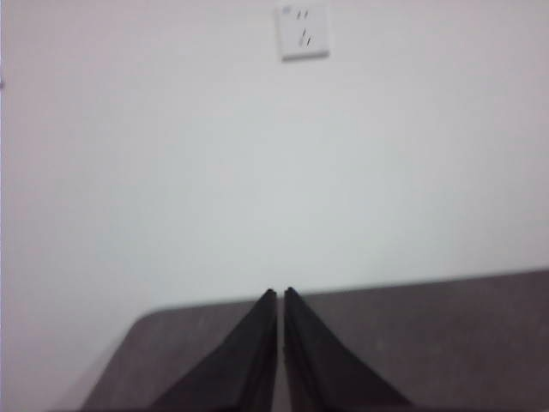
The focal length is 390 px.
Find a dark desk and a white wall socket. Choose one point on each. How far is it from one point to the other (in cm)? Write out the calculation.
Dark desk: at (447, 330), depth ~ 63.6 cm
White wall socket: at (304, 31), depth ~ 68.1 cm
Gap across the image ~ 55.7 cm
Depth gap = 68.1 - 63.6 = 4.5 cm
Total distance = sqrt(gap across the image**2 + depth gap**2) = sqrt(55.7**2 + 4.5**2) = 55.9 cm
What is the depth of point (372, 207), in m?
0.748
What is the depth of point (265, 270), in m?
0.767
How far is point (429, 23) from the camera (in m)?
0.690
